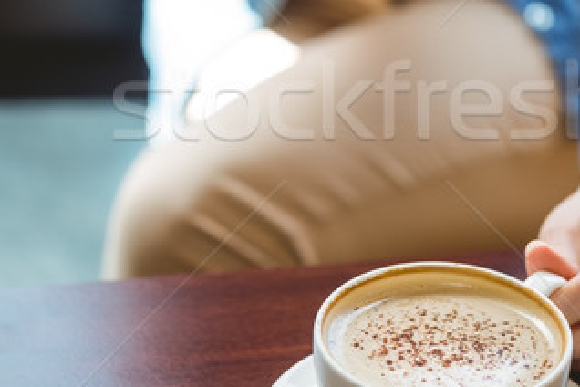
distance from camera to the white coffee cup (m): 0.680
